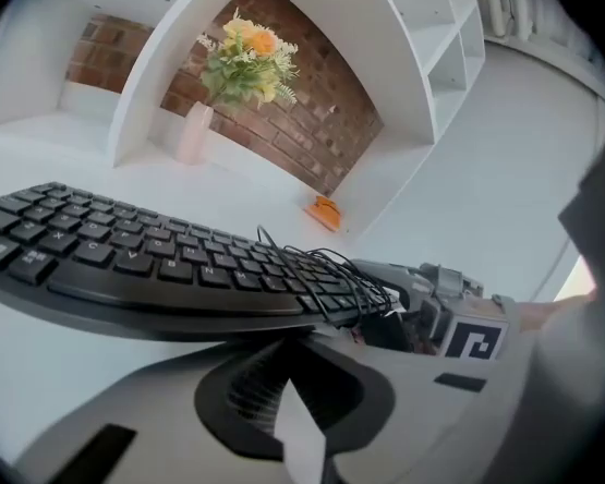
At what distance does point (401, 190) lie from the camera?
1.767ft

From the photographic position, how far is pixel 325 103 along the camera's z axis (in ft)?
1.631

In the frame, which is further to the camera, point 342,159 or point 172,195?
point 342,159

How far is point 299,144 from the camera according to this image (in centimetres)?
56.7

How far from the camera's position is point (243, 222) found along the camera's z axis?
0.261 meters

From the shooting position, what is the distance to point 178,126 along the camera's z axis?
271mm

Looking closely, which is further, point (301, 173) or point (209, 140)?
point (301, 173)

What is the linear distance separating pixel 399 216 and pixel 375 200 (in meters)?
0.108

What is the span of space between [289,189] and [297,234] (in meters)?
0.265

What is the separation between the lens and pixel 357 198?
0.642m

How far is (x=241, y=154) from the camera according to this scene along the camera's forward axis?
0.407 meters

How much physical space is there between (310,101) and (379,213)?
1.513 feet

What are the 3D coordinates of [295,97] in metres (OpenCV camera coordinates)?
(-0.011, -0.471, 0.440)

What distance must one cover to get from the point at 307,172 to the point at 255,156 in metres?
0.293

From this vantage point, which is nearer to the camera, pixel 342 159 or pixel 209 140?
pixel 209 140

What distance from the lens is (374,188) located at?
1.975 feet

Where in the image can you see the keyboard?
(136, 258)

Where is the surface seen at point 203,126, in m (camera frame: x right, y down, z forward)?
(-0.186, -0.226, 0.248)
